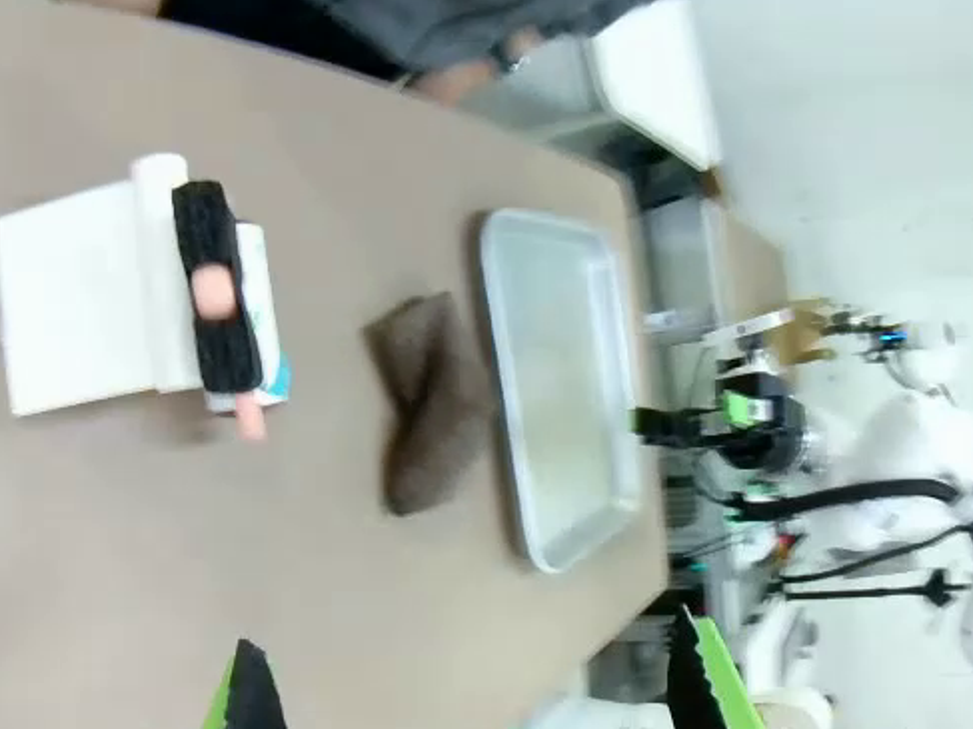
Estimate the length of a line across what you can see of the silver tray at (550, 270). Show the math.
Actual span ≈ 37.3 cm
Opposite edges: (543, 214), (593, 552)
Apparent span = sqrt((593 - 543)^2 + (552 - 214)^2) = 342 px
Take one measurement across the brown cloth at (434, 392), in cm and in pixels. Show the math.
Actual span ≈ 16.0 cm
Opposite edges: (425, 298), (445, 501)
Apparent span = sqrt((445 - 425)^2 + (501 - 298)^2) = 204 px
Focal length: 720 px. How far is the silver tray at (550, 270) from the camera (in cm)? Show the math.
Distance = focal length * actual span / apparent span = 720 * 37.3 / 342 = 78.5 cm
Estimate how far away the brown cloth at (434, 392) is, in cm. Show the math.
Distance = focal length * actual span / apparent span = 720 * 16.0 / 204 = 56.5 cm
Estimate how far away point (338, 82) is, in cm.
51.8
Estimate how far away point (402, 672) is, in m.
0.55
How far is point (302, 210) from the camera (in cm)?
48.6
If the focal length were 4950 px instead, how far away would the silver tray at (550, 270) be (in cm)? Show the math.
Distance = focal length * actual span / apparent span = 4950 * 37.3 / 342 = 539.9 cm
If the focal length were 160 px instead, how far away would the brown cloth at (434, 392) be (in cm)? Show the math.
Distance = focal length * actual span / apparent span = 160 * 16.0 / 204 = 12.5 cm
